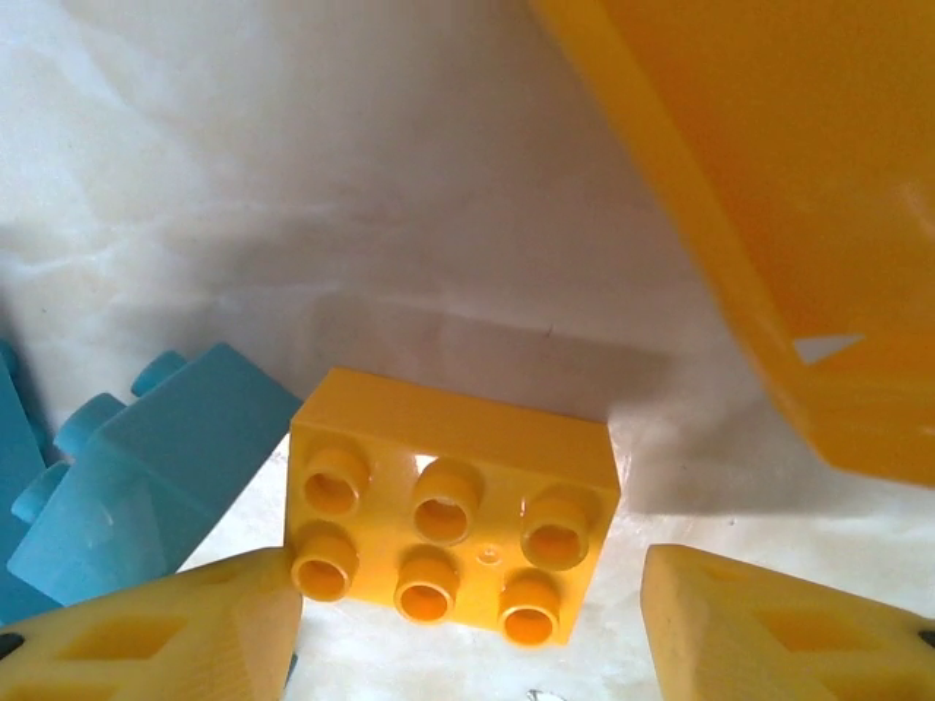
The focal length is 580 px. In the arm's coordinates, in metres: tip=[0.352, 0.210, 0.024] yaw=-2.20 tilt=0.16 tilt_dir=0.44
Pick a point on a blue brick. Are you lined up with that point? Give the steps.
Blue brick: at (164, 463)
Spot straight below the gripper: (471, 573)
Offset right in the picture: about -0.039 m
Offset up in the picture: about 0.028 m
Picture right, in the arm's axes = (cos(yaw), sin(yaw)) = (cos(-2.20), sin(-2.20)) = (-0.589, -0.808)
Picture up, in the arm's axes = (-sin(yaw), cos(yaw)) = (0.808, -0.589)
Move = offset right * picture right + offset up * picture up = -0.039 * (-0.589, -0.808) + 0.028 * (0.808, -0.589) = (0.046, 0.015) m
Target = tip + move = (0.352, 0.210) + (0.046, 0.015) = (0.398, 0.225) m
Distance to move = sqrt(0.046^2 + 0.015^2) = 0.048 m
Lined up (within 0.02 m)? 0.048 >= 0.02, so no
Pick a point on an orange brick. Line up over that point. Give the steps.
Orange brick: at (440, 504)
Spot straight below the gripper: (471, 573)
Offset right in the picture: about -0.005 m
Offset up in the picture: about 0.016 m
Picture right, in the arm's axes = (cos(yaw), sin(yaw)) = (cos(-2.20), sin(-2.20)) = (-0.589, -0.808)
Picture up, in the arm's axes = (-sin(yaw), cos(yaw)) = (0.808, -0.589)
Move = offset right * picture right + offset up * picture up = -0.005 * (-0.589, -0.808) + 0.016 * (0.808, -0.589) = (0.016, -0.005) m
Target = tip + move = (0.352, 0.210) + (0.016, -0.005) = (0.368, 0.205) m
Distance to move = sqrt(0.016^2 + (-0.005)^2) = 0.017 m
Lined up before moving (within 0.02 m)? 0.017 < 0.02, so yes
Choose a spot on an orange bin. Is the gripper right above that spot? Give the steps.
Orange bin: at (754, 183)
Spot straight below the gripper: (471, 573)
Offset right in the picture: about 0.027 m
Offset up in the picture: about 0.063 m
Picture right, in the arm's axes = (cos(yaw), sin(yaw)) = (cos(-2.20), sin(-2.20)) = (-0.589, -0.808)
Picture up, in the arm's axes = (-sin(yaw), cos(yaw)) = (0.808, -0.589)
Move = offset right * picture right + offset up * picture up = 0.027 * (-0.589, -0.808) + 0.063 * (0.808, -0.589) = (0.035, -0.059) m
Target = tip + move = (0.352, 0.210) + (0.035, -0.059) = (0.387, 0.151) m
Distance to move = sqrt(0.035^2 + (-0.059)^2) = 0.069 m
Lined up (within 0.02 m)? 0.069 >= 0.02, so no
